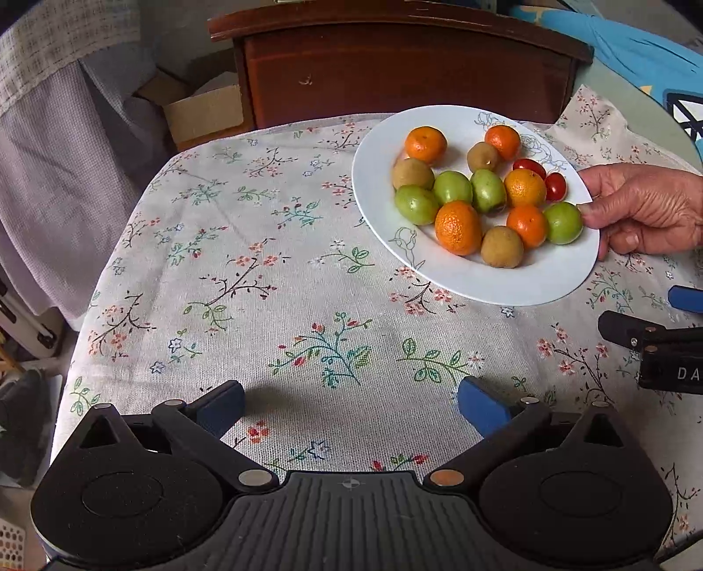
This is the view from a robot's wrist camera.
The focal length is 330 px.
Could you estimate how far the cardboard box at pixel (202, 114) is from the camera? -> 397mm
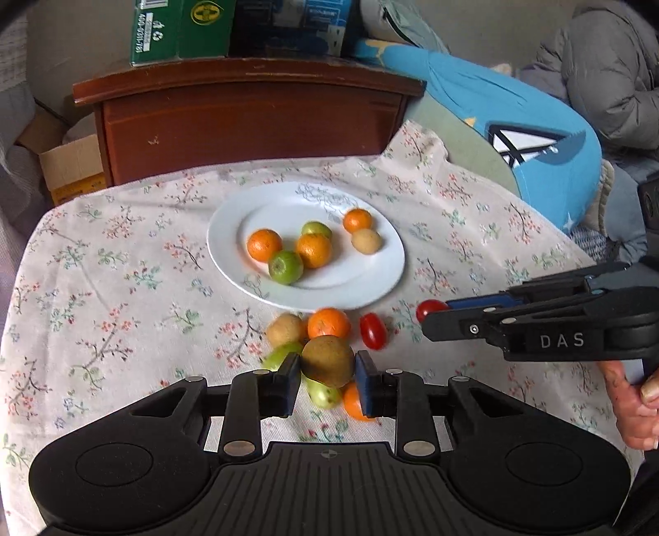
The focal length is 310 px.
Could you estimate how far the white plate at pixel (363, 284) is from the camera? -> 283mm
